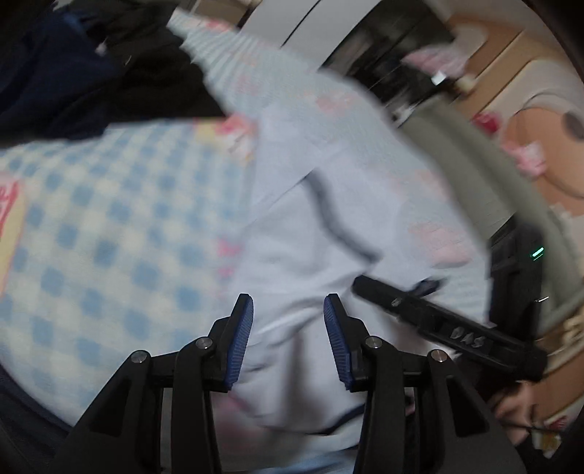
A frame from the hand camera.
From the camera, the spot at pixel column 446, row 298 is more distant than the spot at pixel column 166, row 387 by 26.6 cm.
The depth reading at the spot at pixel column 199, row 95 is 24.4 cm.
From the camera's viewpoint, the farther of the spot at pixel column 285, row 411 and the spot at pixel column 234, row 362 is the spot at pixel column 285, row 411.
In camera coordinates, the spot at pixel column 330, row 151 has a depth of 41.9 cm.
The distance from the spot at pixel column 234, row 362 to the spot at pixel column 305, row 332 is 8.5 cm.
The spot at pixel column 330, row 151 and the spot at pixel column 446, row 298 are 36.1 cm apart.
